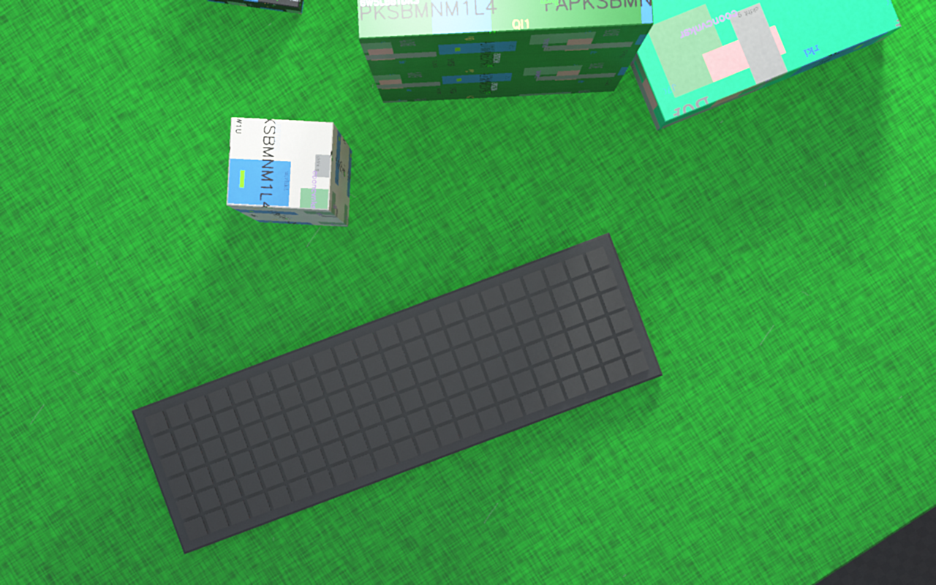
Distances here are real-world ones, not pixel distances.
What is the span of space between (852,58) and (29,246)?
72.6 centimetres

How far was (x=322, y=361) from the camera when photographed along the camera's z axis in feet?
4.578

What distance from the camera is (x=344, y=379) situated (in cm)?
139.8

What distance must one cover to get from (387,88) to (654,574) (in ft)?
1.540

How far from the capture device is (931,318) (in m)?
1.412

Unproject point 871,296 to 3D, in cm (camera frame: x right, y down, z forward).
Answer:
(34.6, 0.3, 141.2)

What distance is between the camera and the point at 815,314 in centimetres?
141.2

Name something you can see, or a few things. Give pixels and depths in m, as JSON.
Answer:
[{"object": "keyboard", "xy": [396, 393], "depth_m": 1.398}]

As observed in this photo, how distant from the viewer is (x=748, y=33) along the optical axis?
1.357 meters

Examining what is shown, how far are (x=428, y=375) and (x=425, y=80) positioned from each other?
25.6cm

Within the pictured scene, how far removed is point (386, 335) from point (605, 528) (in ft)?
0.819

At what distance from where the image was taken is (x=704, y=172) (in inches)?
55.73

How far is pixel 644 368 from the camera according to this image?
4.575 feet

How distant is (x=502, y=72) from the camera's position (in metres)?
1.283

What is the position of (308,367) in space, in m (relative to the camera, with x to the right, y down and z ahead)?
(-0.135, 0.064, 1.395)
